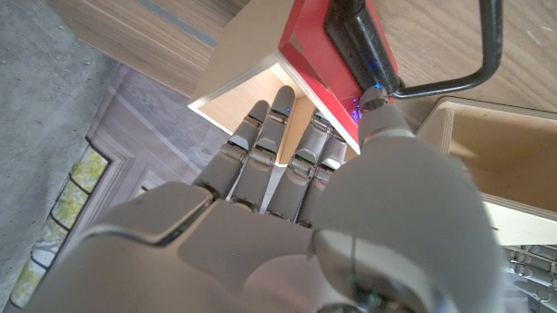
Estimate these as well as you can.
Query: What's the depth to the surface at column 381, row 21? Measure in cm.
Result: 19.8
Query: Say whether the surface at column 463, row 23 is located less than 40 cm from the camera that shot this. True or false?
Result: true
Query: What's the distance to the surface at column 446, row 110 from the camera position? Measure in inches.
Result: 9.5
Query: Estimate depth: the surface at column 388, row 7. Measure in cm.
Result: 18.6
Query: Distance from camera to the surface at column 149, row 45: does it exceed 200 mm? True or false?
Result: true
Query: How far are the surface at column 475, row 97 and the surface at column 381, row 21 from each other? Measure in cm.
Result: 13.9
